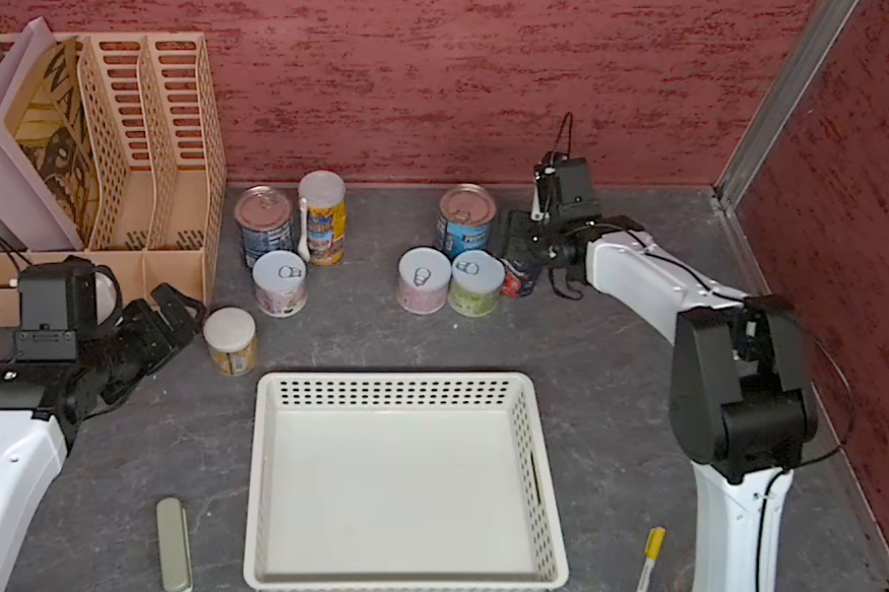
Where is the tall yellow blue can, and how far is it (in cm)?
(322, 200), 103.1 cm
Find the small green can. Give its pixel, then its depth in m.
(477, 275), 1.045 m
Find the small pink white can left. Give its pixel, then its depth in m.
(279, 276), 1.042 m
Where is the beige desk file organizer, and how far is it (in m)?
(157, 97), 1.119 m
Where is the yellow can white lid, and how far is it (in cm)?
(230, 333), 96.4 cm
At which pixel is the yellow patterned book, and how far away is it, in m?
(59, 165), 1.012 m
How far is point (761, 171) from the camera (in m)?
1.19
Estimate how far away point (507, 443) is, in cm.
95.0
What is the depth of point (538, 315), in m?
1.09
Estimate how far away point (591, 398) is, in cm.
99.2
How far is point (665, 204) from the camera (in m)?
1.22
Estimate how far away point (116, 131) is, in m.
1.17
